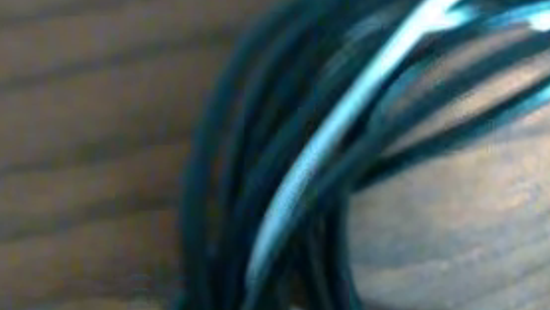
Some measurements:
Distance from the point at (465,271) to the coil @ (275,169)? No need to be exact. Tell me briefly.
Around 0.05 m, point to point.

How far away does the coil @ (275,169) sit from the point where this was shot? No need to be exact. Tell me briefly.
Around 0.12 m.

Compute the norm of the vector from the point at (346,255) to the point at (278,84). No need to be exact. Tell me briefly.
Just about 0.04 m.

Camera distance of the point at (394,138)? No need to be exact. Answer in a sentence.
The point at (394,138) sits about 0.12 m away.

From the camera, how far is the point at (465,271)? No need to be exact. Answer in a sentence.
It's 0.14 m away.

Work out how far the point at (278,84) is from the camera's viewpoint. No need to be exact. Tell me briefly.
Looks like 0.12 m.

